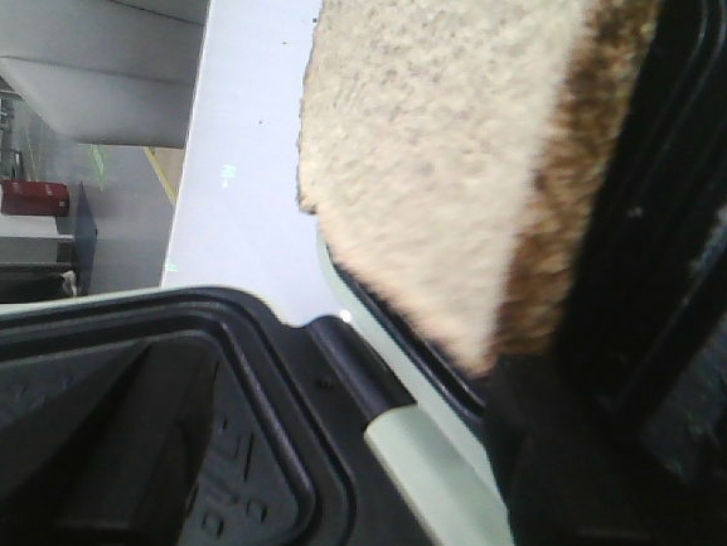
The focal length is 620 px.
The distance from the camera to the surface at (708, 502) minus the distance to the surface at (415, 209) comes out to -5.7 cm.
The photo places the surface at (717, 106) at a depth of 12.2 cm.
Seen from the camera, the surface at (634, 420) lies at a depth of 14.1 cm.
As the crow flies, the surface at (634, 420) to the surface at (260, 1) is 39.7 cm.
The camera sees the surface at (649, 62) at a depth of 13.4 cm.
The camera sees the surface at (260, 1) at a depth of 43.8 cm.
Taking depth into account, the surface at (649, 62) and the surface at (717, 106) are 1.9 cm apart.
